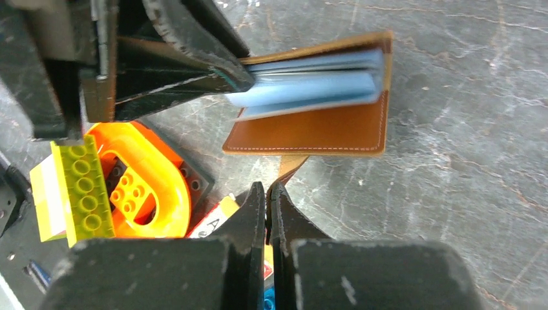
**Question:** Report the depth value at the surface at (x=356, y=70).
**Answer:** 13.8 cm

**Question:** Report the depth value at the surface at (x=168, y=144).
**Answer:** 25.1 cm

**Question:** Report the depth value at the surface at (x=438, y=61).
**Answer:** 18.1 cm

**Question:** Report the depth value at the surface at (x=333, y=221).
**Answer:** 20.3 cm

**Question:** Report the depth value at the surface at (x=21, y=55).
**Answer:** 7.0 cm

